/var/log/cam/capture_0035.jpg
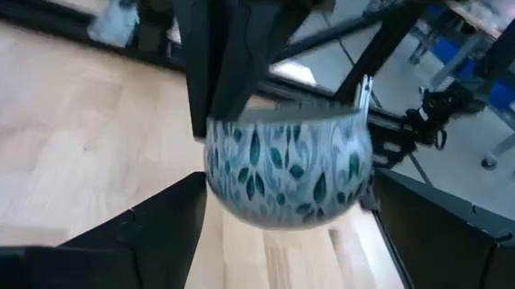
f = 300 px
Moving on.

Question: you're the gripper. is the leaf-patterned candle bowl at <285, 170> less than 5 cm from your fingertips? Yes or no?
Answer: yes

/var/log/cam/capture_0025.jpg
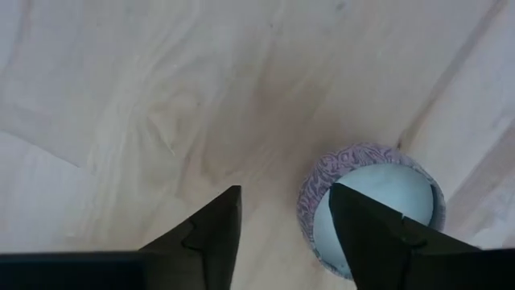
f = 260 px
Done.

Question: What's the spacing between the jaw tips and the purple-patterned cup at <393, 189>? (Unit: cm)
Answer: 5.1 cm

